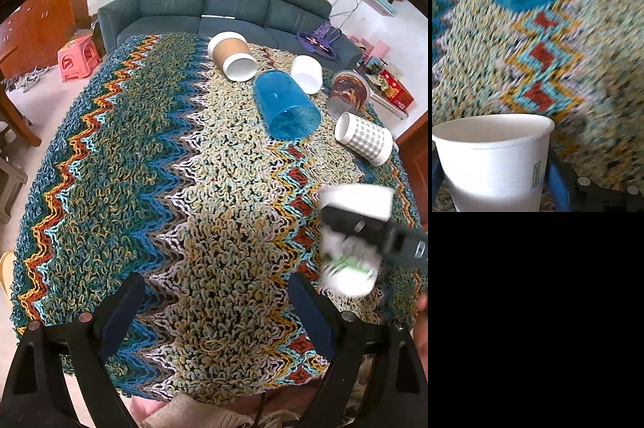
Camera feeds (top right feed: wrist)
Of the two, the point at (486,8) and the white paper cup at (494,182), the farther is the point at (486,8).
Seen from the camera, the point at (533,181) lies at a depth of 8.9 centimetres.
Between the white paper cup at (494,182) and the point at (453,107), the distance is 11.7 centimetres.
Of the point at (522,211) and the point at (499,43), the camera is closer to the point at (522,211).
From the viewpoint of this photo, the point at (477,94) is 16.3 centimetres away.
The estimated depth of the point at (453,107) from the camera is 16.7 centimetres.
